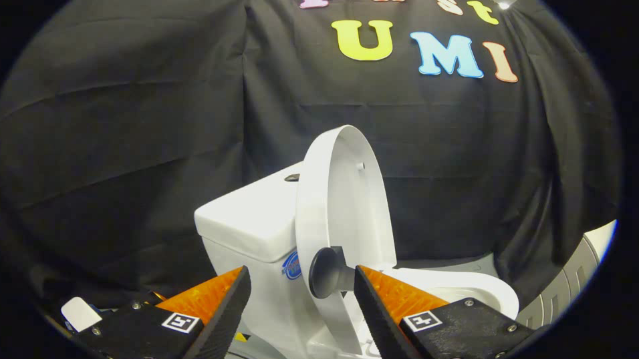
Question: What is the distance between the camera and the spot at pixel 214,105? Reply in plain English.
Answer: Somewhere near 32.6 inches.

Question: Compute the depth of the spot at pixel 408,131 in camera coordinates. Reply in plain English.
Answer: I'd estimate 37.3 inches.

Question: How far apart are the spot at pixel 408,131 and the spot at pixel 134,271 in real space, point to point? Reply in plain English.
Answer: 52.1 inches

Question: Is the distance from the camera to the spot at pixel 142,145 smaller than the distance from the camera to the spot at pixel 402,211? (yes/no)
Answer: yes

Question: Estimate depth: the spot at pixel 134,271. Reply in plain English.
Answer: 19.6 inches, roughly.

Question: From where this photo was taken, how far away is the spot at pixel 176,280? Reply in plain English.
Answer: 25.4 inches, roughly.

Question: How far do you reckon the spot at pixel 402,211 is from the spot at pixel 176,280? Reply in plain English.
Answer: Straight line: 42.6 inches.

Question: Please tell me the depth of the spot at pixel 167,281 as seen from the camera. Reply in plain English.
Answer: Roughly 24.1 inches.

